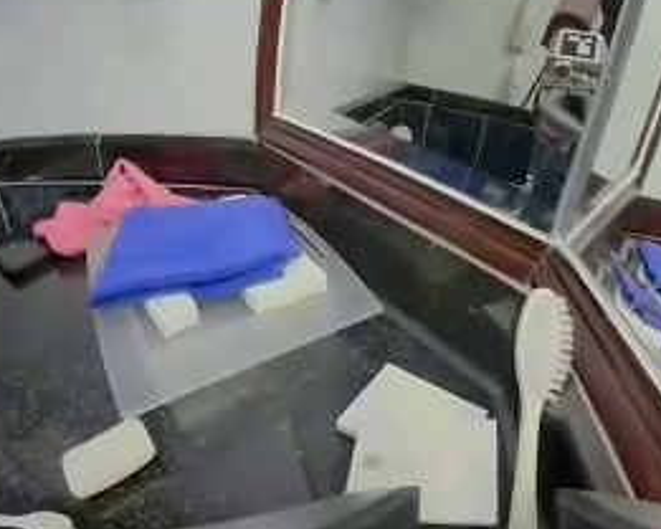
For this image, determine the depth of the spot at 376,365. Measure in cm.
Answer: Looks like 29.8 cm.
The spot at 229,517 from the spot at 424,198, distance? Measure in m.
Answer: The distance is about 0.243 m.
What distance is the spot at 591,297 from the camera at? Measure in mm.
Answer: I'd say 150 mm.
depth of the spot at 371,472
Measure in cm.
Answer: Depth: 20.4 cm.
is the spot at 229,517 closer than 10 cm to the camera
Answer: No
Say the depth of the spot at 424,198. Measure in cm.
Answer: Looks like 28.0 cm.
